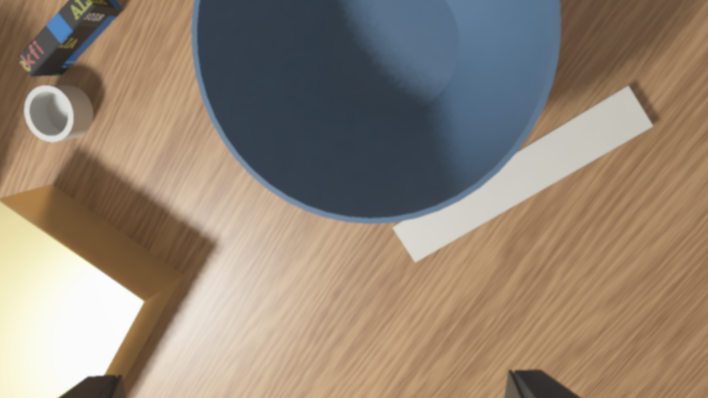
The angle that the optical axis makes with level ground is 73°.
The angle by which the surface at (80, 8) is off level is 0°.
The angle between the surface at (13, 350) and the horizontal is 0°.
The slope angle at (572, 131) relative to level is 0°.
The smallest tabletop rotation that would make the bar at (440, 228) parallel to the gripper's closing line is 34°.
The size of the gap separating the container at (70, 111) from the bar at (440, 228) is 19 cm.
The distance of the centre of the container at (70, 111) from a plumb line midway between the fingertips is 22 cm.
